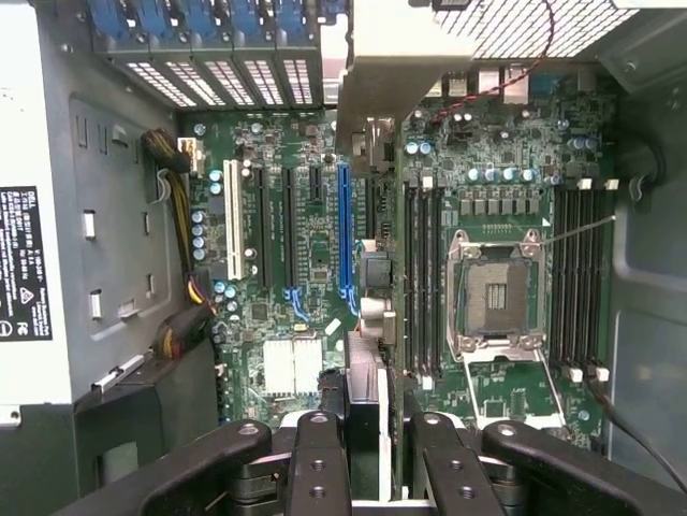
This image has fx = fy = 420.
Input: Estimate the depth separation of the motherboard at (268,311) relative to the gpu at (365,376). (in inches) No need to be exact. Digits only.
Output: 8
Input: Estimate how far from the lens the point at (223,201) is. (in inches) No need to be exact. Digits only.
Output: 12
Input: Can you tell if the point at (117,141) is closer to the camera than the point at (155,219)?
Output: yes
Input: What's the z-distance of the point at (637,489) from the camera, in inches? No need to be exact. Digits only.
Output: 3
Input: What's the depth to the point at (583,301), in inches? No need to be exact. Digits only.
Output: 13
Input: Guess how far the point at (274,75) is from the lens. (in inches) No need to be exact. Digits only.
Output: 9
Input: Estimate depth: the point at (239,393). (in inches) No need to be exact. Digits only.
Output: 13
Input: Quick check: how far is the point at (637,489) from the gpu at (365,376), in inches? No need to be exact. Digits only.
Output: 3
